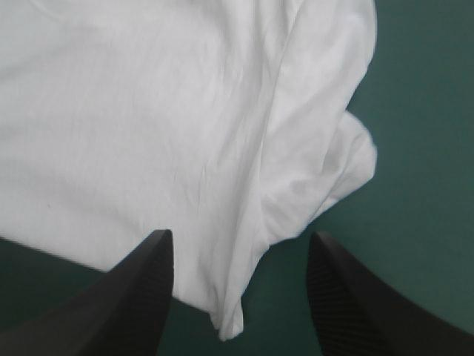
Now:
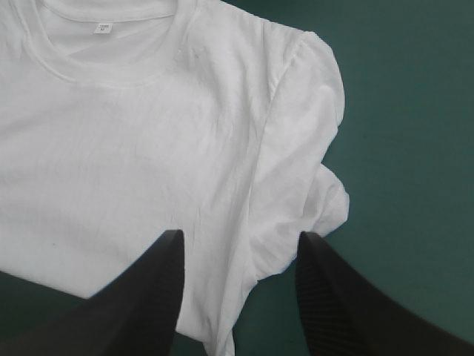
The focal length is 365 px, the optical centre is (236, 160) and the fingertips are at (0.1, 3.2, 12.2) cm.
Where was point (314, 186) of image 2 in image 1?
[336, 136]
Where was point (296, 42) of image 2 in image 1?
out of view
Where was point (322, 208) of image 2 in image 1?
[345, 163]
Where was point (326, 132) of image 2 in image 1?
[353, 72]
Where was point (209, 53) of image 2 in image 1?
out of view
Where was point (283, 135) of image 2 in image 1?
[301, 76]
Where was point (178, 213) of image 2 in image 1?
[182, 171]
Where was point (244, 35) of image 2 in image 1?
out of view
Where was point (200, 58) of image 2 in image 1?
out of view
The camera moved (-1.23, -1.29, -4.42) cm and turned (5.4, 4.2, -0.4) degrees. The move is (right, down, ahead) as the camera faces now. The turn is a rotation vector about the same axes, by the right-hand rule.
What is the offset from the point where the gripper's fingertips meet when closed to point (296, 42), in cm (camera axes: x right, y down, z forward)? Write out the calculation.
Same point in image 1: out of view, so can't triangulate
Depth by eye ≈ 31.1 cm
Right of the camera = (x - centre x) * depth / focal length = (296 - 236) * 31.1 / 365 = 5.1 cm
Down from the camera = (y - centre y) * depth / focal length = (42 - 160) * 31.1 / 365 = -10.1 cm
From the fingertips = (right, down, depth) - fingertips = (5.1, -10.1, 31.1) - (0.1, 3.2, 12.2) = (5.0, -13.3, 18.9) cm
Is that point where the fingertips would close? no
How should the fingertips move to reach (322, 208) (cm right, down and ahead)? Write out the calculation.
Same point in image 1: (345, 163)
Lens distortion: small
Corrected for the turn = (345, 163) rotated by (-5.4, -4.2, 0.4) degrees = (317, 198)
Shift in y = 198 - 208 = -10 px
Pixels from centre = 198 - 160 = 38 px
Depth = (focal length * move down - pixels from centre * move ahead) / shift = (365 * (-1.29) - 38 * (-4.42)) / (-10) = (-470.85 - (-167.96)) / (-10) = -302.89 / (-10) = 30.3 cm
Right of the camera = (x - centre x) * depth / focal length = (322 - 236) * 30.3 / 365 = 7.1 cm
Down from the camera = (y - centre y) * depth / focal length = (208 - 160) * 30.3 / 365 = 4.0 cm
From the fingertips = (right, down, depth) - fingertips = (7.1, 4.0, 30.3) - (0.1, 3.2, 12.2) = (7.0, 0.8, 18.1) cm
Is that point where the fingertips would close? no
